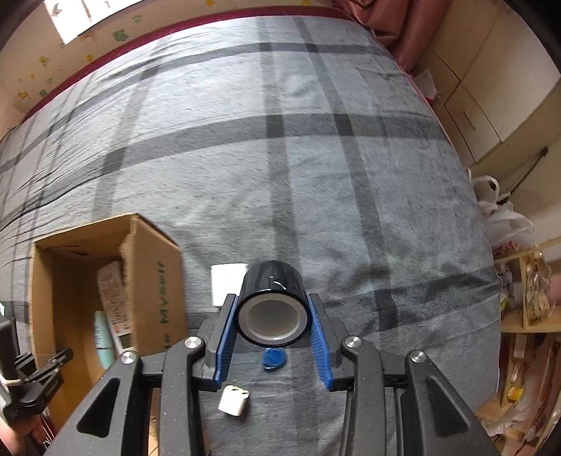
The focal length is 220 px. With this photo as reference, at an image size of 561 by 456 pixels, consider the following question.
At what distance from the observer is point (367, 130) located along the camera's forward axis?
1.110 feet

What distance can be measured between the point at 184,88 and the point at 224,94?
0.346 feet

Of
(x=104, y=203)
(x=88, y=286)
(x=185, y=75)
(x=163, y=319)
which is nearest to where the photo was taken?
(x=163, y=319)

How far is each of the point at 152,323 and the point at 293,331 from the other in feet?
0.468

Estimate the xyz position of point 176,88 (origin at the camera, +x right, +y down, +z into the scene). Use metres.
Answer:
(-0.220, -0.308, 0.380)

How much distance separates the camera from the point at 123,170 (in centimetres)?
31.5

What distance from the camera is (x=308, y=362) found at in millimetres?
229

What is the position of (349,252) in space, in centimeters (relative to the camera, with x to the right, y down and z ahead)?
(8.7, 3.0, 27.0)

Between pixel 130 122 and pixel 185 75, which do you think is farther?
pixel 185 75

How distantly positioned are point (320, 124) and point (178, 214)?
262 millimetres

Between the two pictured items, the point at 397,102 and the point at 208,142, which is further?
the point at 397,102

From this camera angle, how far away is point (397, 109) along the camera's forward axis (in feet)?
1.164

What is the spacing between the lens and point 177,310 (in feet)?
0.735

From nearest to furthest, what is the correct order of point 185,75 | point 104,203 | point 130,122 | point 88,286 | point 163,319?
point 163,319
point 88,286
point 104,203
point 130,122
point 185,75

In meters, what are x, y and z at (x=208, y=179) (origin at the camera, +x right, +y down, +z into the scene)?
(-0.103, -0.070, 0.307)

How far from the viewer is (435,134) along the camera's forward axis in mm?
335

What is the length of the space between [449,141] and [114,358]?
69.3cm

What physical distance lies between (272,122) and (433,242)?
31.2 cm

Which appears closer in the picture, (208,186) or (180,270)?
(180,270)

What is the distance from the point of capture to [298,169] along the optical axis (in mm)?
311

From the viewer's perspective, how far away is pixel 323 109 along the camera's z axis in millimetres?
352

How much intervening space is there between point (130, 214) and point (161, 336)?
0.394 feet

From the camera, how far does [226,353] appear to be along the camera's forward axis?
0.242 feet
